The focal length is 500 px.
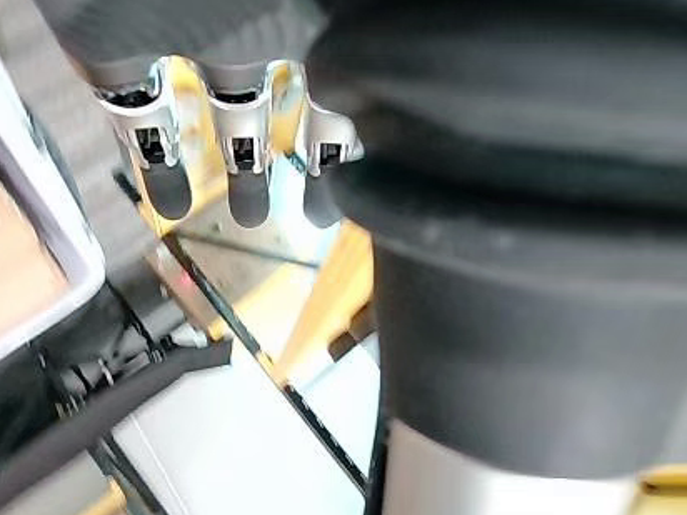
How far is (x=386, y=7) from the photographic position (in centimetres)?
5.8

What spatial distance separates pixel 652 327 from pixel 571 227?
1.4 cm

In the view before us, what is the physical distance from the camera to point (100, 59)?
90mm

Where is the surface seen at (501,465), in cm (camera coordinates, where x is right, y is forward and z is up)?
(2.2, 7.0, -2.9)

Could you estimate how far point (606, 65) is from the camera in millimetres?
49

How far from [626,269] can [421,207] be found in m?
0.022

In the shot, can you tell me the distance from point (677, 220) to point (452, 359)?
0.030 m

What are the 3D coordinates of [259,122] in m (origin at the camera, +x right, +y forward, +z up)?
(-0.024, 0.143, 0.037)

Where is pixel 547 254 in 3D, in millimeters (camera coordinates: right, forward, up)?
(21, 55, 0)

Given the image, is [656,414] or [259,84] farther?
[259,84]

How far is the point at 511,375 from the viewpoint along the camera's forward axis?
2.49 inches

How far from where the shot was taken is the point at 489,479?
2.83 inches

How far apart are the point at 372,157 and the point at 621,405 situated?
0.042 meters

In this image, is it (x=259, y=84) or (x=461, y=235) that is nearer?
(x=461, y=235)

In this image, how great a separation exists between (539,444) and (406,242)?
31 mm

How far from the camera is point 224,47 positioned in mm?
86

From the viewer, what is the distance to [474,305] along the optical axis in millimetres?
61

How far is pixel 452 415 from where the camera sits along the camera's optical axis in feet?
0.236

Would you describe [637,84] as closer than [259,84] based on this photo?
Yes

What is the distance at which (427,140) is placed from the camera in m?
0.060

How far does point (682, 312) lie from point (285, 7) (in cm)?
6.3
